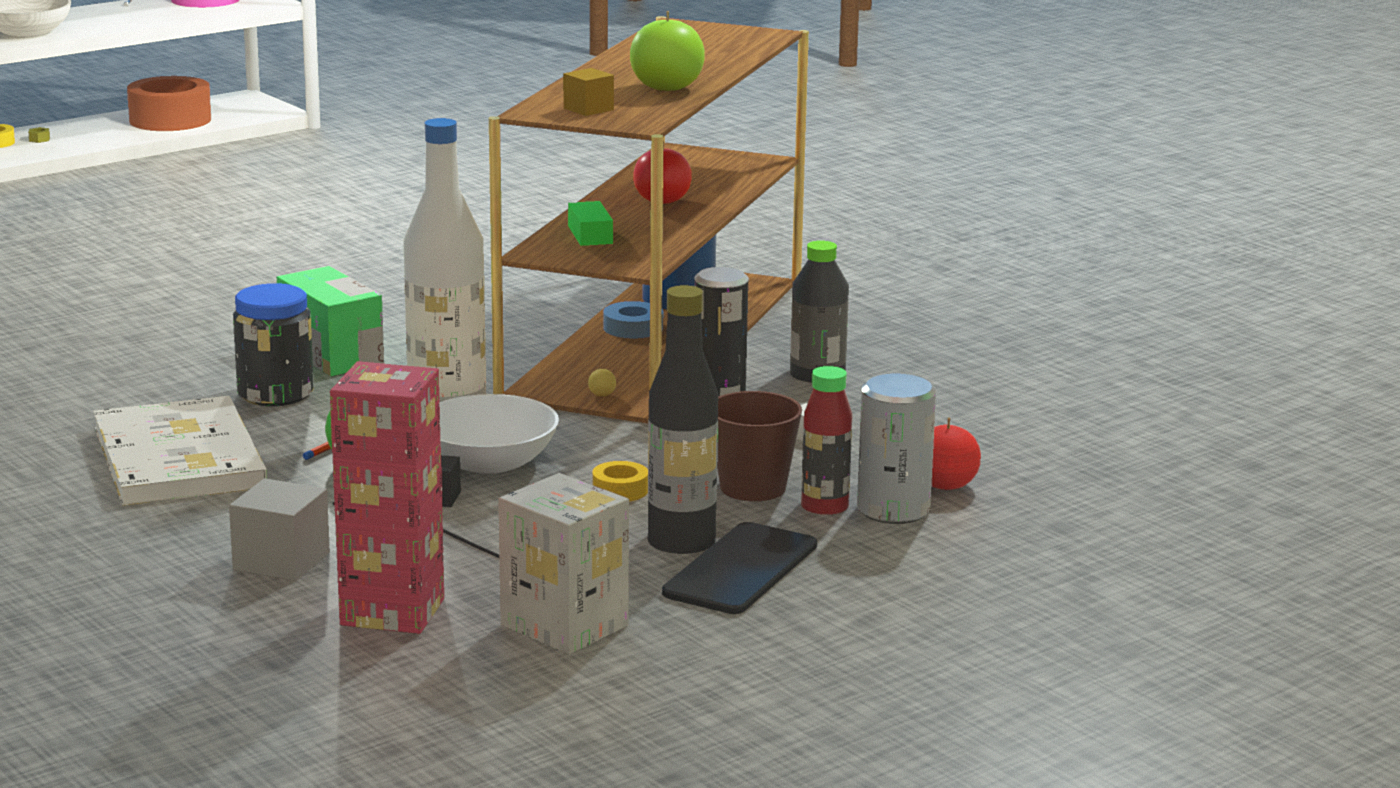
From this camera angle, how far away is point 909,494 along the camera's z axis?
2257mm

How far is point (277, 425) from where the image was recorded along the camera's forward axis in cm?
246.5

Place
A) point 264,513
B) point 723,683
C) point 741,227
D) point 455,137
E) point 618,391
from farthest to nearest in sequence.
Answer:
point 741,227 → point 618,391 → point 455,137 → point 264,513 → point 723,683

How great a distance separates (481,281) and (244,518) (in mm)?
392

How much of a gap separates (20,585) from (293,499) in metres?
0.24

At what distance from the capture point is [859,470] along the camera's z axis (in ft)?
7.47

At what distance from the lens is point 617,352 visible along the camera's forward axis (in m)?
2.65

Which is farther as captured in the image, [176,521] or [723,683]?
[176,521]

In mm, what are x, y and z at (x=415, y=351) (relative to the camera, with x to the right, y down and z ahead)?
(-272, -41, 2427)

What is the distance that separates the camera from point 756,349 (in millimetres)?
2680

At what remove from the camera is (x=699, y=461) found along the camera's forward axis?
217.7cm

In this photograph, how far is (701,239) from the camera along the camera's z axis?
2.55m

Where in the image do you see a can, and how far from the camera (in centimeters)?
[725, 326], 248.4 centimeters

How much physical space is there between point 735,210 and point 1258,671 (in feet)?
2.79

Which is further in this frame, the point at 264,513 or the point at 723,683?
the point at 264,513

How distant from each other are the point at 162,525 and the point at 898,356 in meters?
0.82

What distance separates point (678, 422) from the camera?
216.0cm

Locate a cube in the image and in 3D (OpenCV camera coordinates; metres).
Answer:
[279, 529], at (-0.353, 0.114, 2.131)

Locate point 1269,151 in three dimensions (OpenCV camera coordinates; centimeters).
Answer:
(76.7, -32.7, 341.7)
